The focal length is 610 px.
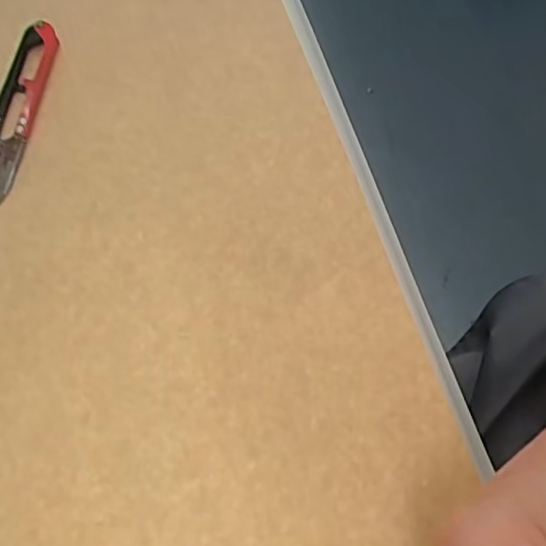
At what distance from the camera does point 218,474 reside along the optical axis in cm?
25.8

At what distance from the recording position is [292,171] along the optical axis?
304 mm

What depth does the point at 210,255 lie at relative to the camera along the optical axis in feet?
0.96

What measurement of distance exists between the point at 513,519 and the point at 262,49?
10.27 inches

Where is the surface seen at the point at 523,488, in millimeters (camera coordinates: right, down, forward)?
(79, 68, 192)

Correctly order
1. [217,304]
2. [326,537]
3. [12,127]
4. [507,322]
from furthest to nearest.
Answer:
1. [507,322]
2. [12,127]
3. [217,304]
4. [326,537]

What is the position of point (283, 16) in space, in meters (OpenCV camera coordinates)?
(0.006, -0.143, 0.346)

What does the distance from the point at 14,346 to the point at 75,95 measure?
139 millimetres

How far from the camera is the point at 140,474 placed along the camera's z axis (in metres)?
0.26

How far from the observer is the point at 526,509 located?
0.19 m

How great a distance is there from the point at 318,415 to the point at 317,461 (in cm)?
2.0

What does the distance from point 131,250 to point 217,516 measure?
12.9 cm

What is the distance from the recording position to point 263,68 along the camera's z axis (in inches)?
13.02

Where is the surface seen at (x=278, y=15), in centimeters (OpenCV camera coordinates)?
(0.3, -14.4, 34.6)

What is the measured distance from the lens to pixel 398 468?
25.7cm

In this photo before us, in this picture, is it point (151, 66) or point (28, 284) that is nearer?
point (28, 284)

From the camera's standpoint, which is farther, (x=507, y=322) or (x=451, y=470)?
(x=507, y=322)

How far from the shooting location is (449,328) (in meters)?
1.16

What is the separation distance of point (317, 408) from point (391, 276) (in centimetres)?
7.0

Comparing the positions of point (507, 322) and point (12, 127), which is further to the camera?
point (507, 322)

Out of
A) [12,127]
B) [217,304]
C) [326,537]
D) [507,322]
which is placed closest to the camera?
[326,537]

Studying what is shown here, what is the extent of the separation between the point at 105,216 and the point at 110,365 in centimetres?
7.5

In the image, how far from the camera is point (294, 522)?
25.1 cm
